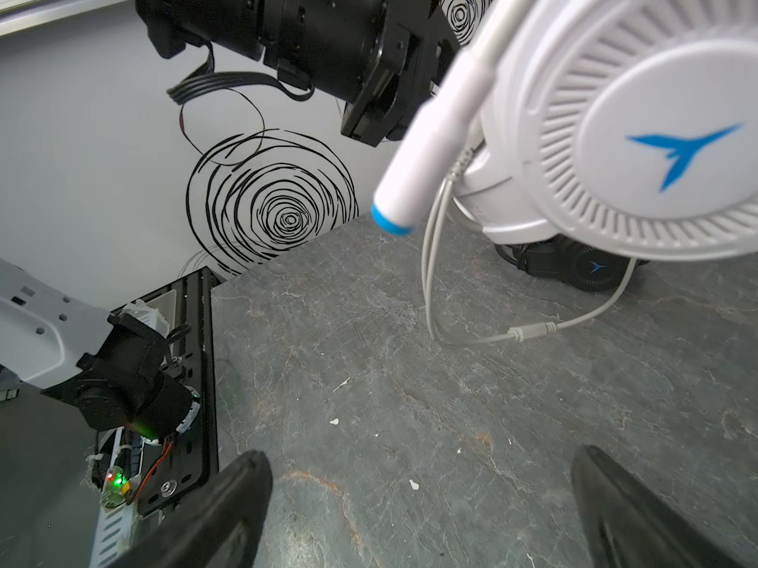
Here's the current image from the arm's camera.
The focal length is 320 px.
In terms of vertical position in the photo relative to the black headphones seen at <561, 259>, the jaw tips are further down.
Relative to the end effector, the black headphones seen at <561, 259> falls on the right.
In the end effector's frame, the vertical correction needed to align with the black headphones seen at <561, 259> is 7 cm down.
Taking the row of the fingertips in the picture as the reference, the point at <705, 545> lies below it.
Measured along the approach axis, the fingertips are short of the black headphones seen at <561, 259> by 31 cm.
